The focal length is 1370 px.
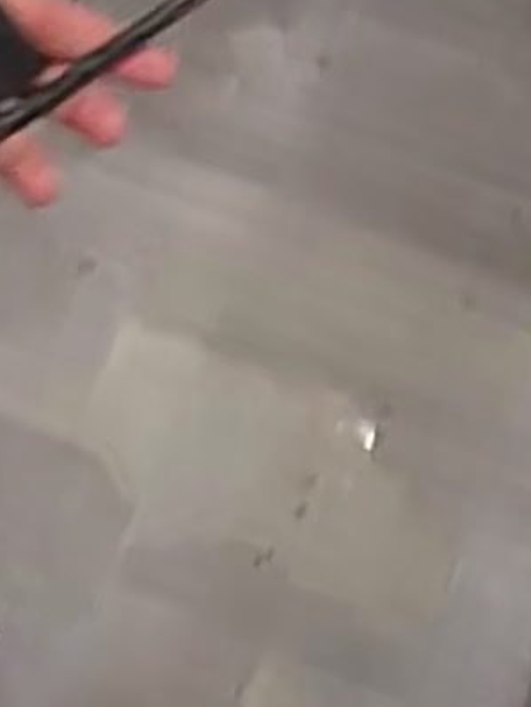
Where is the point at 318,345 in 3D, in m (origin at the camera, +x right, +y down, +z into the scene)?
(0.058, -0.009, 1.492)

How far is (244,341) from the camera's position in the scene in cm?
149.3

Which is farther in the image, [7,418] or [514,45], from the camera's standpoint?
[514,45]

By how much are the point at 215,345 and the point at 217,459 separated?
0.407 feet

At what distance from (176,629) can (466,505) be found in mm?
324

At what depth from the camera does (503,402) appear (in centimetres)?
146.1

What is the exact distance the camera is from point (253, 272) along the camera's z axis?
152.2 cm

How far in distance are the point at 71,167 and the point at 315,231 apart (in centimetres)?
28.2

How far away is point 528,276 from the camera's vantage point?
1522 millimetres

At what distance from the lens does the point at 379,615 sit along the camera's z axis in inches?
55.42

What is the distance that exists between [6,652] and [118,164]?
1.763 feet

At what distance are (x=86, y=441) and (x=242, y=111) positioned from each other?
0.42 m

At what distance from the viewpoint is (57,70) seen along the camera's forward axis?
0.47 m

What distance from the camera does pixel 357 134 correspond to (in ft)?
5.14

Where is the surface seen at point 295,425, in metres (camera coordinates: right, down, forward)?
(0.033, 0.076, 1.469)

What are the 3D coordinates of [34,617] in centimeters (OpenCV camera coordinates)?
(-23.2, 26.5, 140.3)

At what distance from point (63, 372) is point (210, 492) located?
0.20 meters

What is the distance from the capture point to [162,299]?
149.9 cm

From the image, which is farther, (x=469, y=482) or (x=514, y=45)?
(x=514, y=45)

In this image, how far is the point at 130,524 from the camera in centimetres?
143.8
